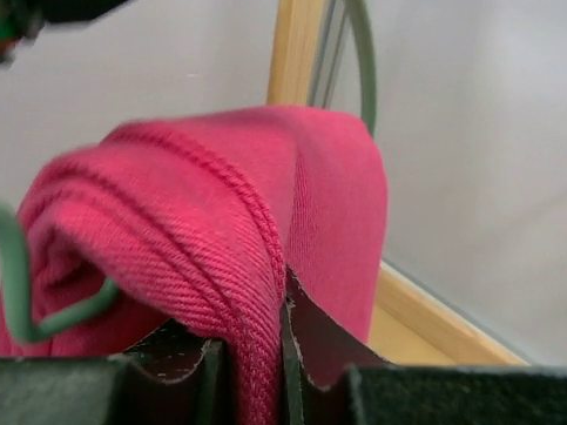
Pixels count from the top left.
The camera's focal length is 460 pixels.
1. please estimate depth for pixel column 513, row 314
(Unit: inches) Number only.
25.3
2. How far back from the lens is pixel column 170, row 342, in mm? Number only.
83
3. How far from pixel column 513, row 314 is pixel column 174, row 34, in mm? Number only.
573
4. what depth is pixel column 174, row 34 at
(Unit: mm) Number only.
514
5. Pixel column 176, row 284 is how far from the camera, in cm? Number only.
8.7
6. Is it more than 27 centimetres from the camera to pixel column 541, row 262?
yep
